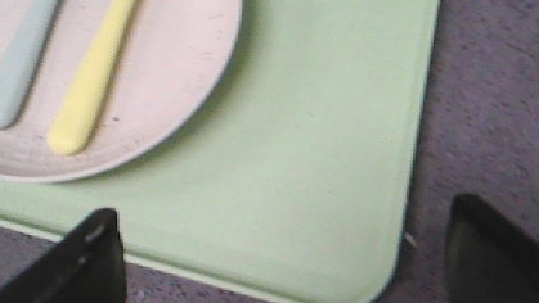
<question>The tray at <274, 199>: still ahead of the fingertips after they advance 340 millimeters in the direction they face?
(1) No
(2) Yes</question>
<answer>(1) No</answer>
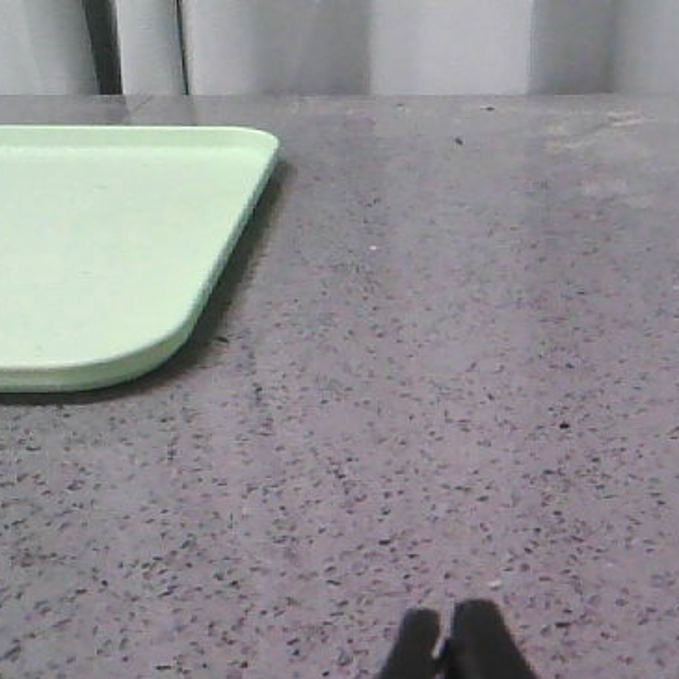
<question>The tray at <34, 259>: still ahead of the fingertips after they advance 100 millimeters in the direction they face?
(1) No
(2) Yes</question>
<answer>(2) Yes</answer>
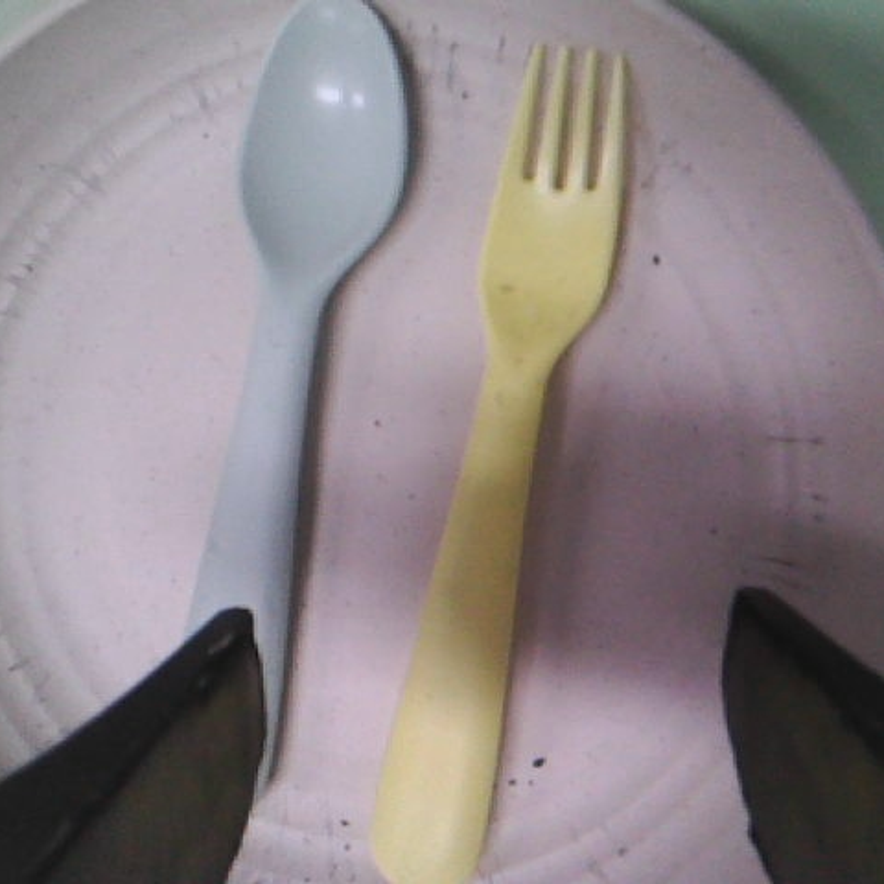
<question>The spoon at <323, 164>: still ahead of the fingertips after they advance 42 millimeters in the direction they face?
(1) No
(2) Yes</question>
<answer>(2) Yes</answer>
